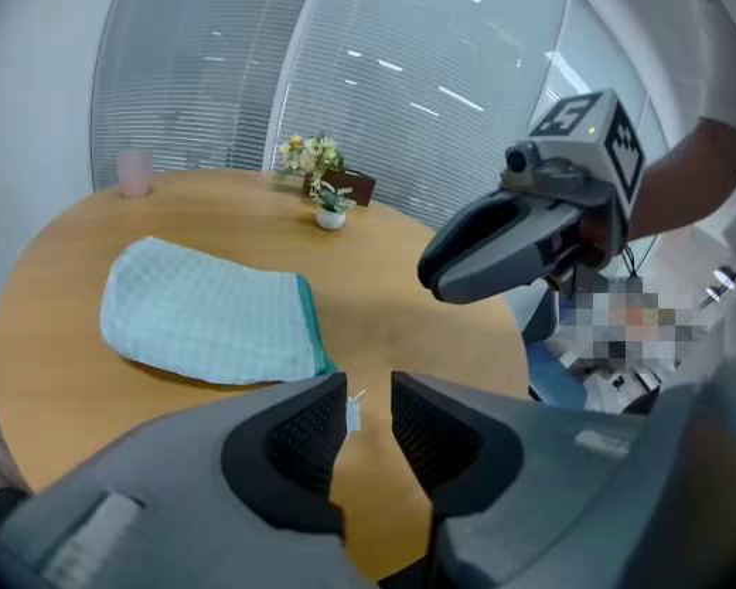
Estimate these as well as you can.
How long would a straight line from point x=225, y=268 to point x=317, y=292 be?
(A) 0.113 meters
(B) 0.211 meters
A
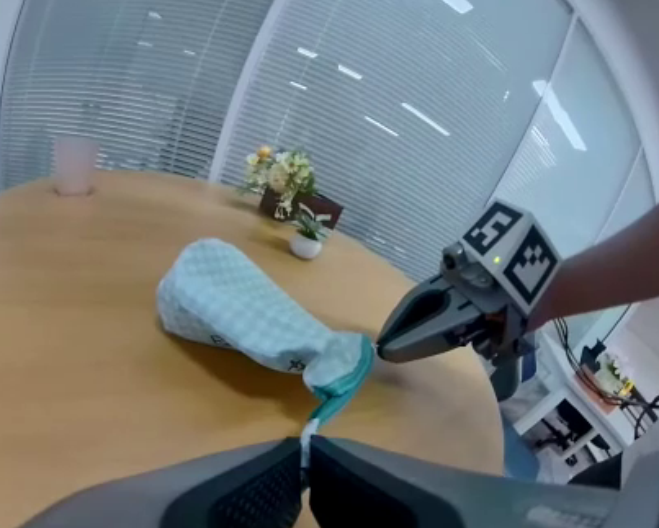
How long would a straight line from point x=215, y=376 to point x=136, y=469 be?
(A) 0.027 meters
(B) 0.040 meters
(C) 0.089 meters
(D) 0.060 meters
C
